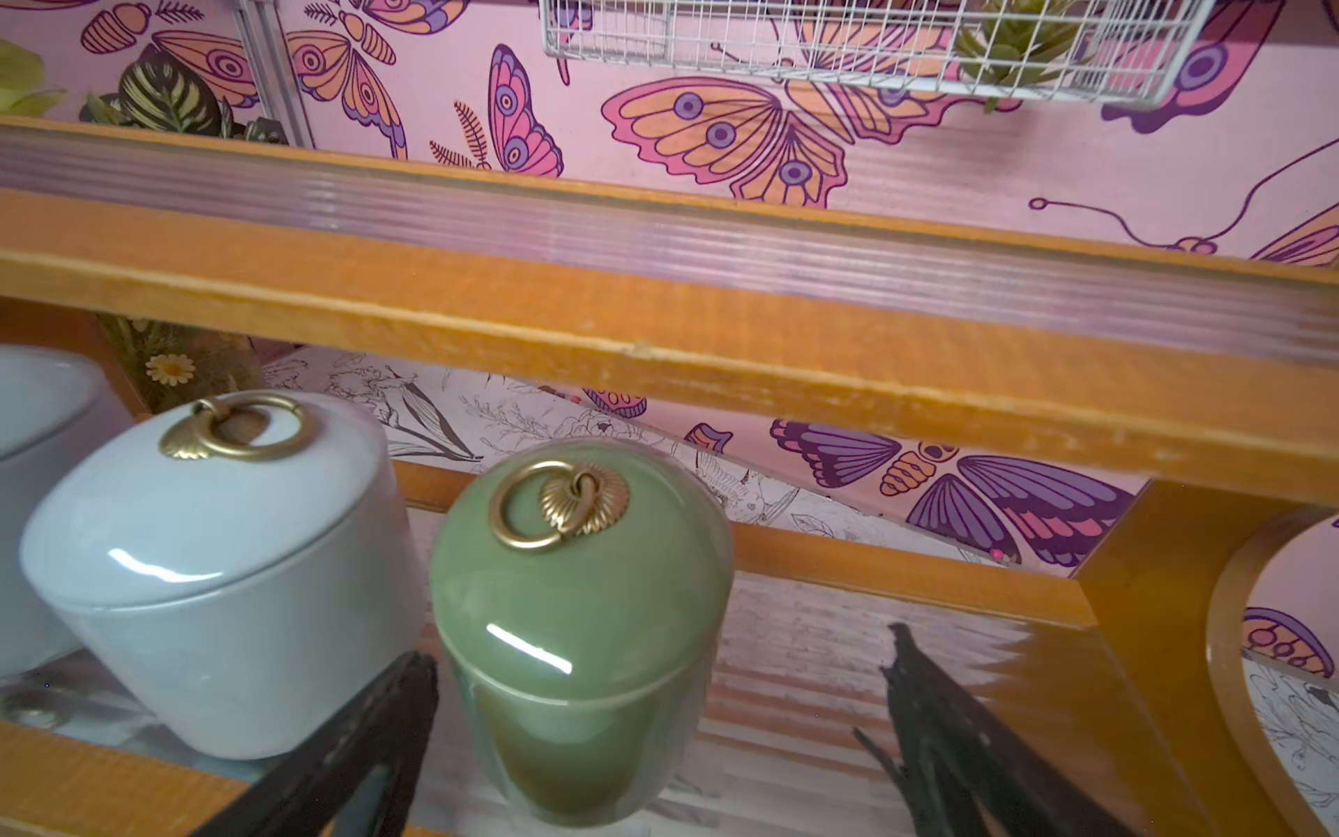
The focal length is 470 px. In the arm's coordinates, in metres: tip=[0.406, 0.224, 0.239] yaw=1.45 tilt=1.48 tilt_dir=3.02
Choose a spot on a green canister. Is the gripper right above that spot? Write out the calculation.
Green canister: pixel (583, 562)
Spot straight below the gripper: (660, 684)
Error right in the image: about -0.018 m
Error up in the image: about 0.016 m
Image right, in the arm's axes = (cos(yaw), sin(yaw)) = (cos(1.45), sin(1.45)) = (0.121, 0.993)
Image up, in the arm's axes = (-sin(yaw), cos(yaw)) = (-0.993, 0.121)
Move = error right * image right + error up * image up = -0.018 * (0.121, 0.993) + 0.016 * (-0.993, 0.121) = (-0.018, -0.016) m
New position = tip + move = (0.406, 0.224) + (-0.018, -0.016) = (0.388, 0.208) m
Distance to move = sqrt((-0.018)^2 + (-0.016)^2) = 0.024 m
Lined up (within 0.02 m)? 0.024 >= 0.02, so no
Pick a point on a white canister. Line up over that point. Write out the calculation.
White canister: pixel (216, 550)
Spot straight below the gripper: (660, 684)
Error right in the image: about -0.100 m
Error up in the image: about 0.018 m
Image right, in the arm's axes = (cos(yaw), sin(yaw)) = (cos(1.45), sin(1.45)) = (0.121, 0.993)
Image up, in the arm's axes = (-sin(yaw), cos(yaw)) = (-0.993, 0.121)
Move = error right * image right + error up * image up = -0.100 * (0.121, 0.993) + 0.018 * (-0.993, 0.121) = (-0.030, -0.097) m
New position = tip + move = (0.406, 0.224) + (-0.030, -0.097) = (0.376, 0.127) m
Distance to move = sqrt((-0.030)^2 + (-0.097)^2) = 0.102 m
Already lined up (within 0.02 m)? 0.102 >= 0.02, so no
